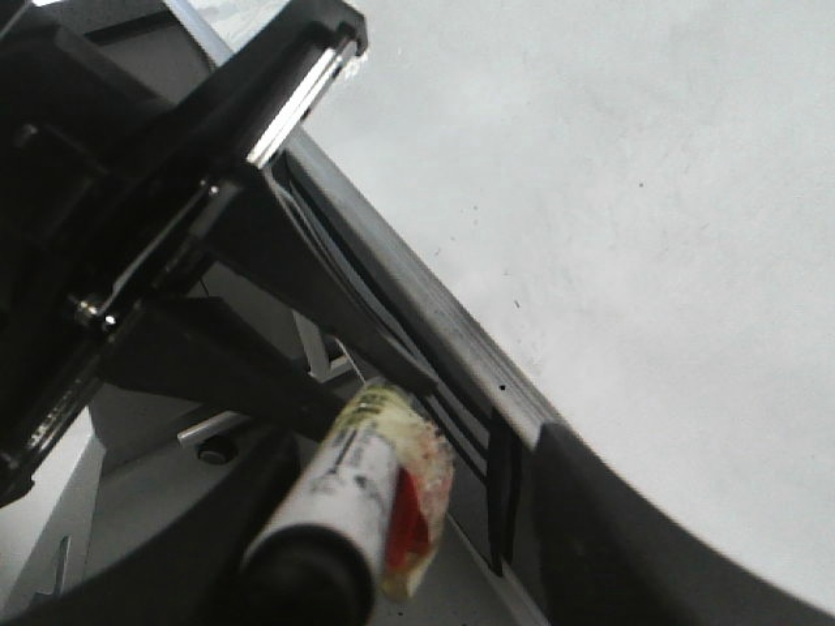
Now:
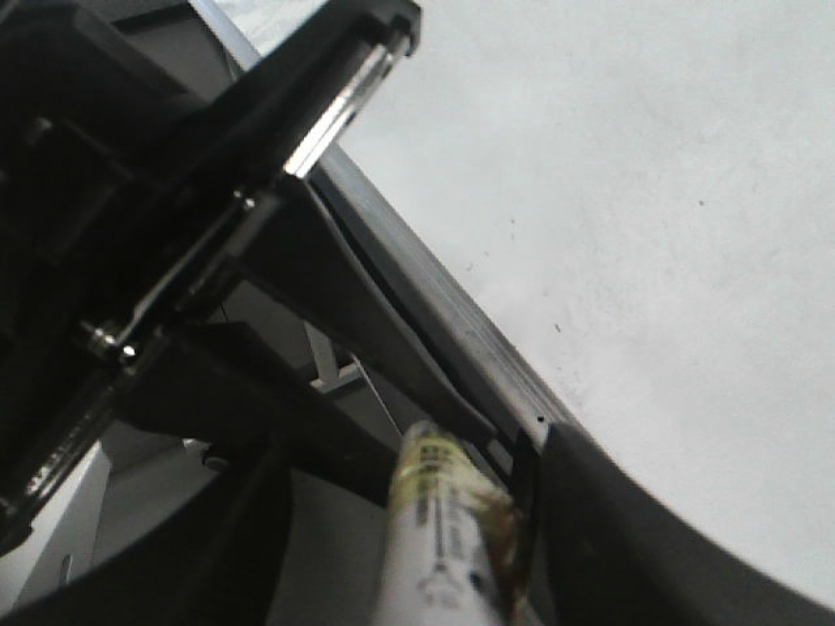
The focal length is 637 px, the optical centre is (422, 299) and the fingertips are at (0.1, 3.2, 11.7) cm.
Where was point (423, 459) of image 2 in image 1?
[359, 403]
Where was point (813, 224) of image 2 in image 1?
[737, 200]
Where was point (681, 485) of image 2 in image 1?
[626, 440]
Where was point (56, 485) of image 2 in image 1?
[53, 442]
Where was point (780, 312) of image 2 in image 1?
[710, 279]
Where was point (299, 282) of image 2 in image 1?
[264, 261]
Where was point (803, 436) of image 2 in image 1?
[730, 389]
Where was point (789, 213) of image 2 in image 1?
[717, 191]
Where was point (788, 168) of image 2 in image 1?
[715, 152]
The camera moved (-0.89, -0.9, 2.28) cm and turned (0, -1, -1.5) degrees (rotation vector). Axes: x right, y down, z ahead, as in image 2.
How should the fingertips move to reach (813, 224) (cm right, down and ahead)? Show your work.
In image 1: (737, 200)
Lens distortion: small
With the camera's turn undone = (737, 200) rotated by (0, 1, 1.5) degrees = (753, 208)
Parallax in x = 753 - 813 = -60 px
Pixels from centre = 753 - 422 = 331 px
Depth = (focal length × move right - pixels from centre × move ahead) / parallax = (637 × (-0.89) - 331 × 2.28) / (-60) = (-566.93 - 754.68) / (-60) = -1321.61 / (-60) = 22.0 cm
Right of the camera ≈ 13.3 cm
Down from the camera ≈ -2.5 cm
Offset = (right, down, depth) - fingertips = (13.3, -2.5, 22.0) - (0.1, 3.2, 11.7) = (13.2, -5.7, 10.3) cm
Between the fingers? no
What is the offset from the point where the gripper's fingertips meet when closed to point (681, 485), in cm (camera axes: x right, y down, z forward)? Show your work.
In image 1: (626, 440)
Lens distortion: small
With the camera's turn undone = (626, 440) rotated by (0, 1, 1.5) degrees = (635, 446)
Parallax in x = 635 - 681 = -46 px
Pixels from centre = 635 - 422 = 213 px
Depth = (focal length × move right - pixels from centre × move ahead) / parallax = (637 × (-0.89) - 213 × 2.28) / (-46) = (-566.93 - 485.64) / (-46) = -1052.57 / (-46) = 22.9 cm
Right of the camera = (x - centre x) × depth / focal length = (681 - 422) × 22.9 / 637 = 9.3 cm
Down from the camera = (y - centre y) × depth / focal length = (485 - 299) × 22.9 / 637 = 6.7 cm
Offset = (right, down, depth) - fingertips = (9.3, 6.7, 22.9) - (0.1, 3.2, 11.7) = (9.2, 3.5, 11.2) cm
Between the fingers? no
